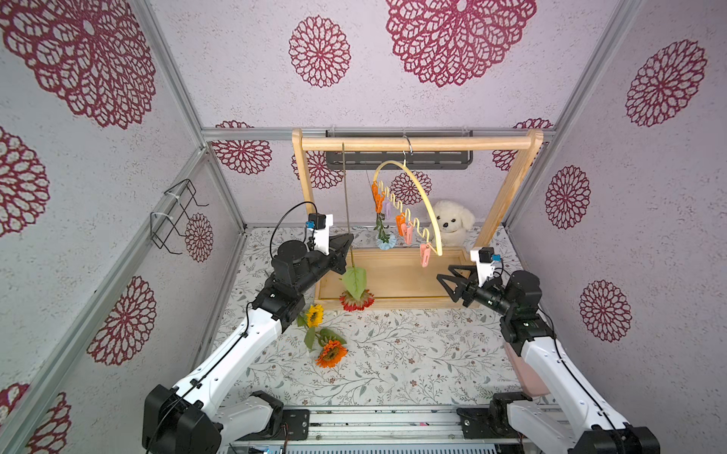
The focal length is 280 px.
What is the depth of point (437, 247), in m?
0.60
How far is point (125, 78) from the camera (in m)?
0.66
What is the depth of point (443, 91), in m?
0.86
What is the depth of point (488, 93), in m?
0.87
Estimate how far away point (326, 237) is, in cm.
61.8
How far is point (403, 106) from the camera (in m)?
0.90
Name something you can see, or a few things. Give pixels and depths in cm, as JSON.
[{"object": "orange artificial flower", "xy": [333, 351], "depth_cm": 84.2}]
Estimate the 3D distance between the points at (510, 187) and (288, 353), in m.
0.79
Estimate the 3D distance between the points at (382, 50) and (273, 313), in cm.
74.9
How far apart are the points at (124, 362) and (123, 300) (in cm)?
14.7
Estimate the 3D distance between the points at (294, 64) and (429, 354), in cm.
95.3
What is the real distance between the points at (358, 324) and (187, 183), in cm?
69.1
